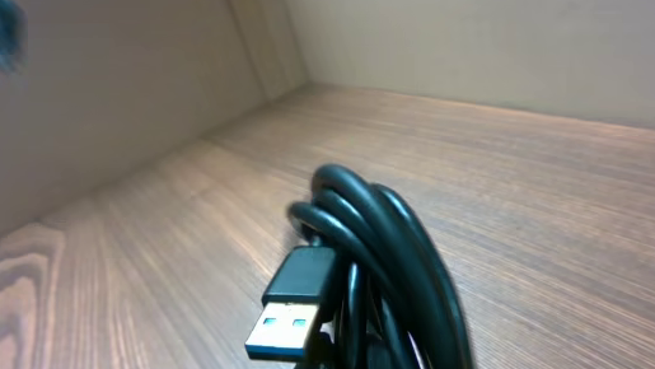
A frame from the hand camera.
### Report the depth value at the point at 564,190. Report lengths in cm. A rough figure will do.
Roughly 37 cm.

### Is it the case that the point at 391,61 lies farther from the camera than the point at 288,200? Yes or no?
Yes.

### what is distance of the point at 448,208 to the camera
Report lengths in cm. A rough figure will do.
Roughly 40 cm.

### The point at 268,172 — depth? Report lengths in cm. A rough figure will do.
Roughly 60 cm.

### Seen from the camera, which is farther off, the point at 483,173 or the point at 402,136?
The point at 402,136.

